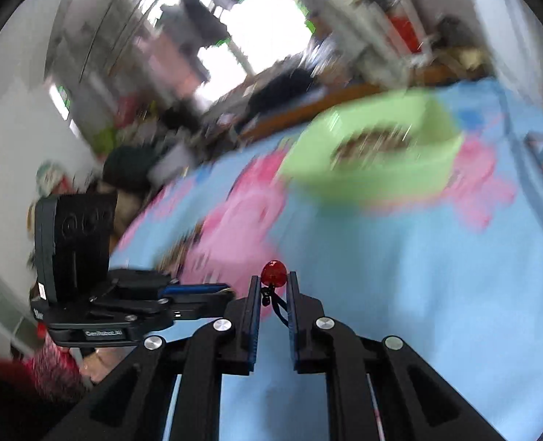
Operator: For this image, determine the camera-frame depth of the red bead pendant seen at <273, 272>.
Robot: 11.6cm
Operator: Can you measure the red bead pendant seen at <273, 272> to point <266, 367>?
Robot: 7.8cm
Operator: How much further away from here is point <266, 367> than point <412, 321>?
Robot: 3.0cm
